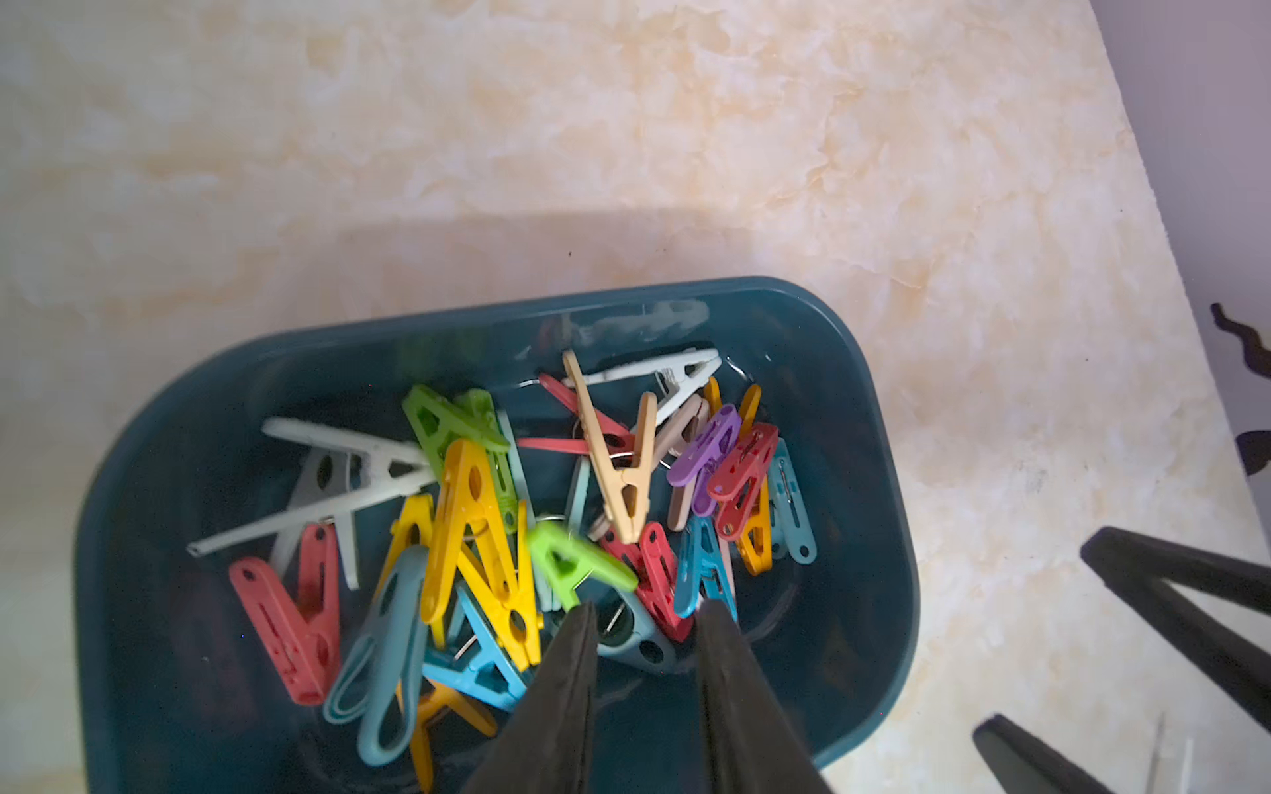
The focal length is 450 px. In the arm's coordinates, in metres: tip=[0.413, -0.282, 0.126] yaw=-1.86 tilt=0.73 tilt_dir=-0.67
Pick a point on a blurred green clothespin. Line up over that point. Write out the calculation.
Blurred green clothespin: at (574, 563)
Going straight down, the gripper lands at: (569, 563)
Gap right in the image ~ 0.002 m
Gap up in the image ~ 0.000 m
Image right, in the arm's axes = (cos(yaw), sin(yaw)) = (cos(-1.86), sin(-1.86)) = (-0.285, -0.958)
Image up, in the arm's axes = (-sin(yaw), cos(yaw)) = (0.958, -0.285)
Move = gap right * image right + gap up * image up = 0.002 * (-0.285, -0.958) + 0.000 * (0.958, -0.285) = (-0.001, -0.002) m
New position = tip + move = (0.413, -0.282) + (-0.001, -0.002) = (0.412, -0.284) m
Length of the move = sqrt((-0.001)**2 + (-0.002)**2) = 0.002 m
Already lined up (within 0.02 m)? 0.002 < 0.02, so yes
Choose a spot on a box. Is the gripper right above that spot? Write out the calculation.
Box: at (846, 480)
Going straight down, the gripper lands at: (569, 563)
Gap right in the image ~ 0.126 m
Gap up in the image ~ 0.029 m
Image right, in the arm's axes = (cos(yaw), sin(yaw)) = (cos(-1.86), sin(-1.86)) = (-0.285, -0.958)
Image up, in the arm's axes = (-sin(yaw), cos(yaw)) = (0.958, -0.285)
Move = gap right * image right + gap up * image up = 0.126 * (-0.285, -0.958) + 0.029 * (0.958, -0.285) = (-0.008, -0.129) m
New position = tip + move = (0.413, -0.282) + (-0.008, -0.129) = (0.405, -0.411) m
Length of the move = sqrt((-0.008)**2 + (-0.129)**2) = 0.129 m
Lined up (within 0.02 m)? 0.129 >= 0.02, so no
